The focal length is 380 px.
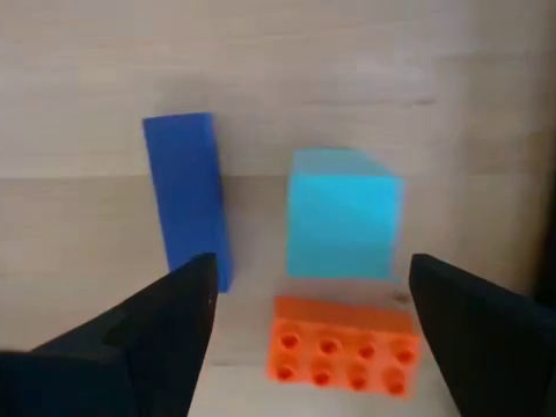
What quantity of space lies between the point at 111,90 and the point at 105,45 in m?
0.02

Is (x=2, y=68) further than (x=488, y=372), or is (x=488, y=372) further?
(x=2, y=68)

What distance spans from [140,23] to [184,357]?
0.13 meters

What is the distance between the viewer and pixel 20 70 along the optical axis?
0.15 metres

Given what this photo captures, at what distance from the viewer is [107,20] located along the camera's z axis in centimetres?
14.7

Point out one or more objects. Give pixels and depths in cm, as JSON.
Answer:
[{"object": "orange-red block", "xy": [342, 341], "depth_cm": 15.2}, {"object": "purple block", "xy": [185, 198], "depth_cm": 14.2}, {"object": "mint green block", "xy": [339, 228], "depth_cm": 10.4}]

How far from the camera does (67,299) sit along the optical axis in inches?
7.12

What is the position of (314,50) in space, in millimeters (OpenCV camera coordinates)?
(14, -63, 147)

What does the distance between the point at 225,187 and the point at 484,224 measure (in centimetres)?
11.4

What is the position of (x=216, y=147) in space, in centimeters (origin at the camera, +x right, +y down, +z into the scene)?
(-2.6, -2.5, 15.4)

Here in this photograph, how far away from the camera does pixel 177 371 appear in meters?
0.08

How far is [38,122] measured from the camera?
16.0 centimetres

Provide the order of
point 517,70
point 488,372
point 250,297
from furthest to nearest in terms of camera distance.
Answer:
point 250,297
point 517,70
point 488,372

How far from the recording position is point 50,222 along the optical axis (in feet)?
0.56

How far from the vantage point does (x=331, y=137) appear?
155mm

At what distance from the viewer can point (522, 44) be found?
0.463 ft

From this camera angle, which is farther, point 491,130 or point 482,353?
point 491,130

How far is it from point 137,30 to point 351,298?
0.479 ft
